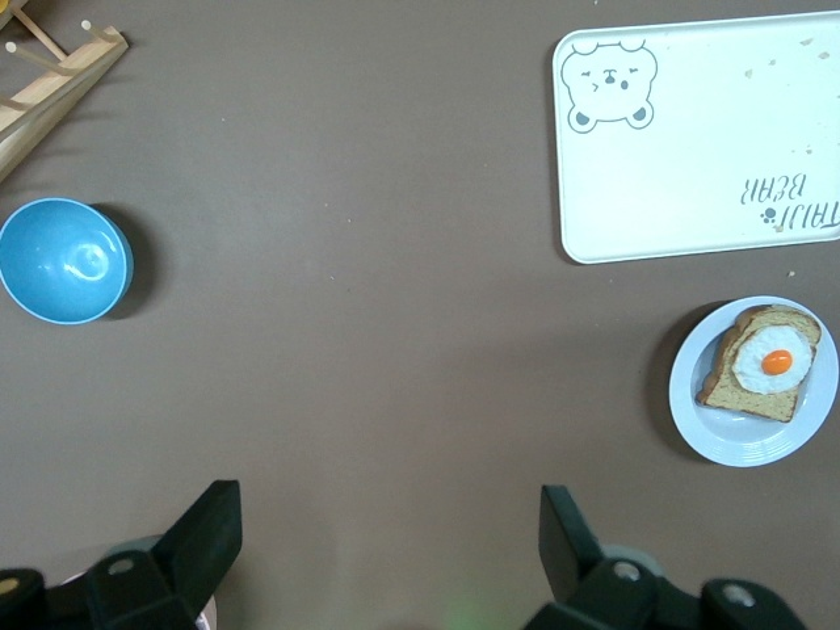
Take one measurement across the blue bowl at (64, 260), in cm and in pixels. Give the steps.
True size ~ 13.8 cm
Edges: (66, 198), (66, 324)
Size in the image = 324 - 198 = 126 px
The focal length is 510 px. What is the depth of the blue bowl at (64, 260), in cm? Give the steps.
Depth = focal length * true size / size in the image = 510 * 13.8 / 126 = 55.9 cm
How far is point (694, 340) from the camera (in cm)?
61.9
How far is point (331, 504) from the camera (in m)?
0.654
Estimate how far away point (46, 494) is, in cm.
62.8
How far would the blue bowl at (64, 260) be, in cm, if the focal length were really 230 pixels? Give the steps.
Depth = focal length * true size / size in the image = 230 * 13.8 / 126 = 25.2 cm
